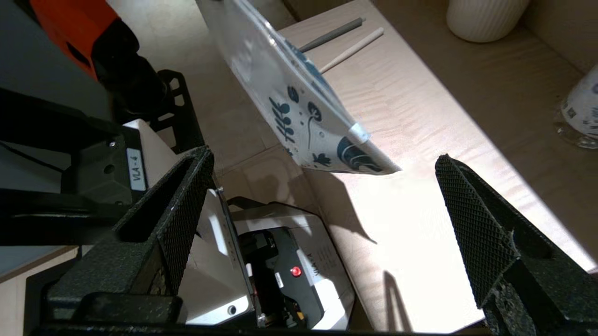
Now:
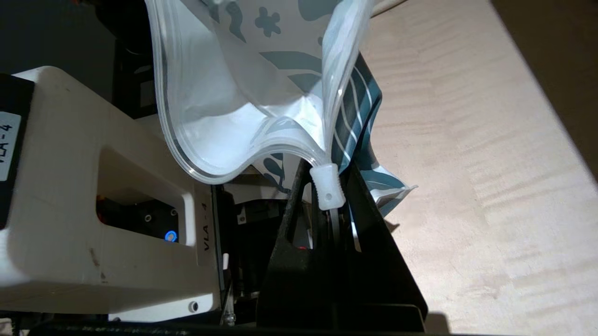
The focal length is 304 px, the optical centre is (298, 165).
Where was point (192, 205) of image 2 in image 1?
[218, 225]
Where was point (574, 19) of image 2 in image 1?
[462, 55]
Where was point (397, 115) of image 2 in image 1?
[368, 126]
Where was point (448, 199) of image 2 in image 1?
[414, 175]
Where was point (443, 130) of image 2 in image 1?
[401, 132]
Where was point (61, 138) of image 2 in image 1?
[157, 166]
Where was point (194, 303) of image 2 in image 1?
[232, 307]
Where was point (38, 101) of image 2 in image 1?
[143, 142]
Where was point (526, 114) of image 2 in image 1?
[449, 114]
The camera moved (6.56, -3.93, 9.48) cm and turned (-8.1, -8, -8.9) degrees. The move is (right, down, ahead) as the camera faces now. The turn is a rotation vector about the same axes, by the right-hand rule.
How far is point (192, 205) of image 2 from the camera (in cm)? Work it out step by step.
Same point in image 1: (218, 225)
Lens distortion: small
Without the rotation = (218, 225) rotated by (8.1, 8, 8.9) degrees = (258, 171)
Parallax in x = 258 - 192 = 66 px
Pixels from centre = 258 - 298 = -40 px
Depth = (focal length * move right - pixels from centre * move ahead) / parallax = (304 * 6.56 - (-40) * 9.48) / 66 = (1994.24 - (-379.2)) / 66 = 2373.44 / 66 = 36.0 cm
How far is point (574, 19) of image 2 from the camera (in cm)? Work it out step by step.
Same point in image 1: (462, 55)
Lens distortion: small
Without the rotation = (462, 55) rotated by (8.1, 8, 8.9) degrees = (556, 25)
Parallax in x = 556 - 574 = -18 px
Pixels from centre = 556 - 298 = 258 px
Depth = (focal length * move right - pixels from centre * move ahead) / parallax = (304 * 6.56 - 258 * 9.48) / (-18) = (1994.24 - 2445.84) / (-18) = -451.6 / (-18) = 25.1 cm
